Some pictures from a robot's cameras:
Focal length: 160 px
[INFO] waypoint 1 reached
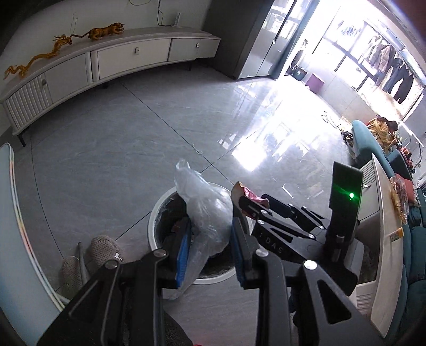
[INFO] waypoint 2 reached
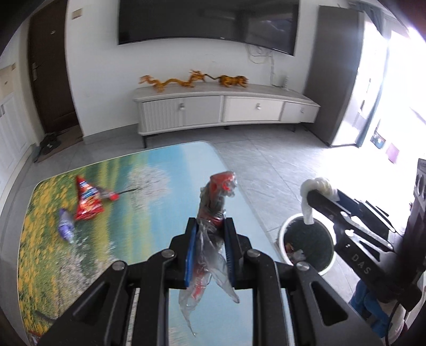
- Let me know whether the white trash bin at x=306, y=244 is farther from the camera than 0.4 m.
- Yes.
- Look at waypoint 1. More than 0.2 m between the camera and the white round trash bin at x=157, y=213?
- Yes.
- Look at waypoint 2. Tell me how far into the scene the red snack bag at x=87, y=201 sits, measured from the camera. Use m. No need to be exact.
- 0.24 m.
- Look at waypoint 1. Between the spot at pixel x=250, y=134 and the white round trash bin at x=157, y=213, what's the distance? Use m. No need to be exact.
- 0.85 m.
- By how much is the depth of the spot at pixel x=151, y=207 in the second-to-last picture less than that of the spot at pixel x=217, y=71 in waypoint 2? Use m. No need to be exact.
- 0.56 m.
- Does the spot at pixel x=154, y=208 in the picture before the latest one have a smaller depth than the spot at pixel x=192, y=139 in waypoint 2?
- Yes.
